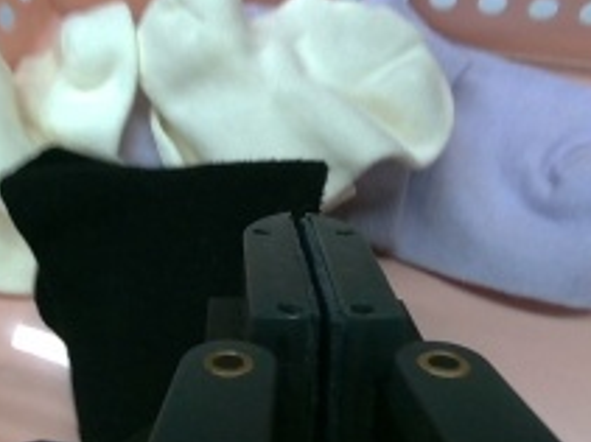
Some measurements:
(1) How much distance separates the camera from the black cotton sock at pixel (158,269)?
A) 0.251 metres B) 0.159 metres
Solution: B
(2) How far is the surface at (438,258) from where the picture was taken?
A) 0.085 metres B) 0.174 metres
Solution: B
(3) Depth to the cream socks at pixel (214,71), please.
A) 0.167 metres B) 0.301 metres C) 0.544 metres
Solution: A
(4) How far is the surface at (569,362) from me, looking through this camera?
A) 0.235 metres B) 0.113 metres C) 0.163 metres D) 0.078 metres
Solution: C
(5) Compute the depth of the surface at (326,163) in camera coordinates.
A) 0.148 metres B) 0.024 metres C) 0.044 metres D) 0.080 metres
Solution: A
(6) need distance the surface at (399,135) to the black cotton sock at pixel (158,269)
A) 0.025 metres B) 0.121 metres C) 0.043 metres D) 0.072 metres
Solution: D
